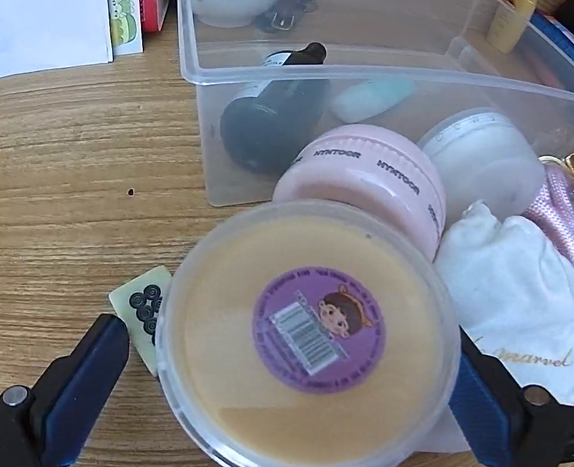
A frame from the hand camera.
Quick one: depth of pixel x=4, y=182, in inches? It's 6.0 inches away.
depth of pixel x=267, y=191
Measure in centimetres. I'd say 16.2 centimetres.
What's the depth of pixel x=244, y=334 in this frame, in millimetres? Estimated at 72 millimetres.
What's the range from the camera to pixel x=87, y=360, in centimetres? Approximately 8.1 centimetres.
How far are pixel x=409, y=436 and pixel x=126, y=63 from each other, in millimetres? I get 260 millimetres.
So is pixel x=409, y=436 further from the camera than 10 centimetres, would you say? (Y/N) N.
